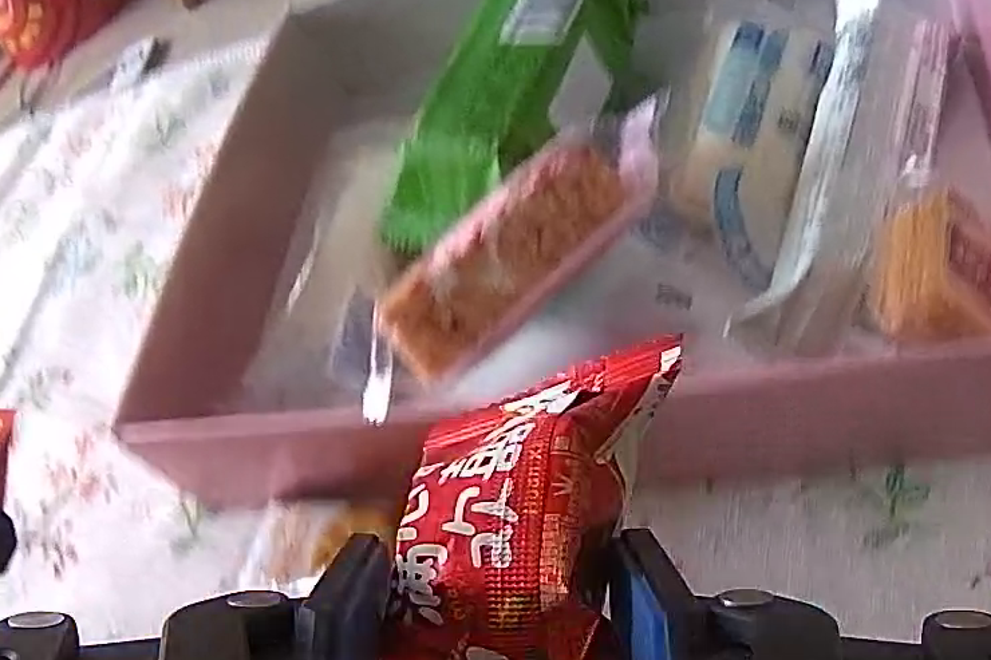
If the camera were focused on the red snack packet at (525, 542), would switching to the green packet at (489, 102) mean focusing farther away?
Yes.
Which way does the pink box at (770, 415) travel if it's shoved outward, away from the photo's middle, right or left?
Right.
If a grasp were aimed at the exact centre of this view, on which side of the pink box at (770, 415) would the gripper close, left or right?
Left.
